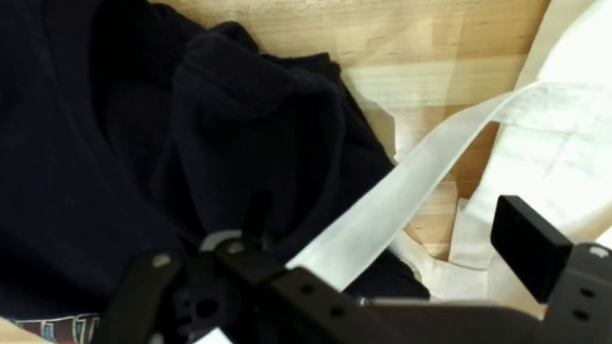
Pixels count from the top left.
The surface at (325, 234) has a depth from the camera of 6.9 in.
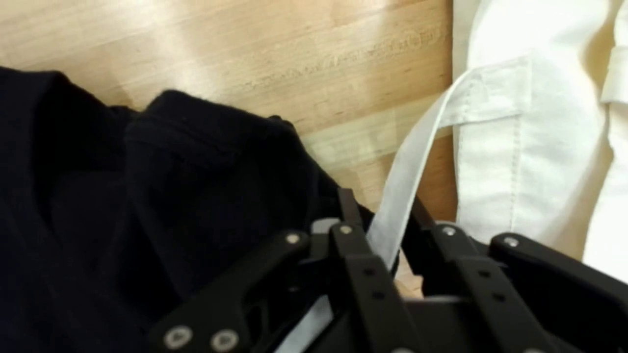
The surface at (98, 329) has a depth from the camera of 5.5 in.
